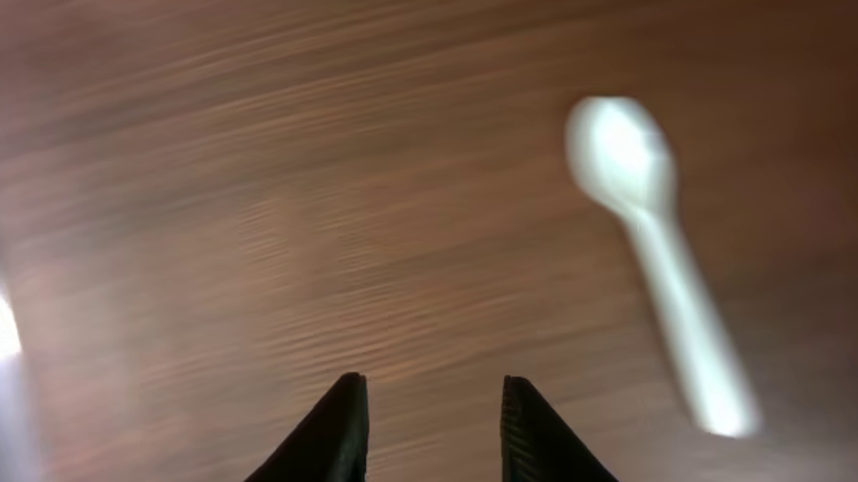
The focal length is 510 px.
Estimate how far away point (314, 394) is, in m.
0.228
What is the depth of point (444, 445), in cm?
22.7
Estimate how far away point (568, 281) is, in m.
0.233
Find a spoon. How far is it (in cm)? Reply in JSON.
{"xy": [618, 152], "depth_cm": 22.5}
